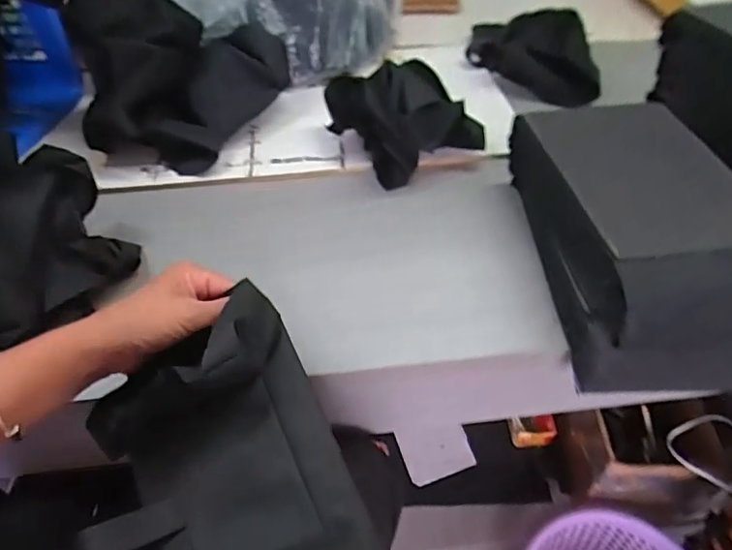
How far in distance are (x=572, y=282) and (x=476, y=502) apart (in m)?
0.551

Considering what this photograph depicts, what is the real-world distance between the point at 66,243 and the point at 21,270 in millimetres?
45

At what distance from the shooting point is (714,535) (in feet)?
2.463

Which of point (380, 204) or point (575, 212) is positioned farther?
point (380, 204)

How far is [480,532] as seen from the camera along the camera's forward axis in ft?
2.905

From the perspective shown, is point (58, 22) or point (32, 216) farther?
point (58, 22)

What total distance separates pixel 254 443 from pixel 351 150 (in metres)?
0.405

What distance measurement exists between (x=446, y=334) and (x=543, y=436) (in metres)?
0.549

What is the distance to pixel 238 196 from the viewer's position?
651 millimetres

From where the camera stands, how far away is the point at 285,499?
0.375m

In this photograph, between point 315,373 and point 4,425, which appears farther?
point 315,373

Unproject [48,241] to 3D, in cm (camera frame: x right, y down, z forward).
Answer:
(-29.3, -3.1, 50.6)

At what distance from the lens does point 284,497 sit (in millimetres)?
376

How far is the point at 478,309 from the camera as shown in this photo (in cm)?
52.2

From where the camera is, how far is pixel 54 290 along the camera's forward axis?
48.9cm

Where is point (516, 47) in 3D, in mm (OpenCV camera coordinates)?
(212, -320, 773)

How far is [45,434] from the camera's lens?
1.572 feet

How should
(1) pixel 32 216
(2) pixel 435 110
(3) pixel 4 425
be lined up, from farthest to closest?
(2) pixel 435 110 → (1) pixel 32 216 → (3) pixel 4 425

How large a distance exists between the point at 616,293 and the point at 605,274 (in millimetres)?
20

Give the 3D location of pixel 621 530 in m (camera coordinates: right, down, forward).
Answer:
(0.390, 0.390, 0.838)

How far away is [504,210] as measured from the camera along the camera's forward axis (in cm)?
61.2

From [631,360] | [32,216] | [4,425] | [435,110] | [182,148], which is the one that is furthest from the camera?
[182,148]

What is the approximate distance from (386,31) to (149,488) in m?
0.761
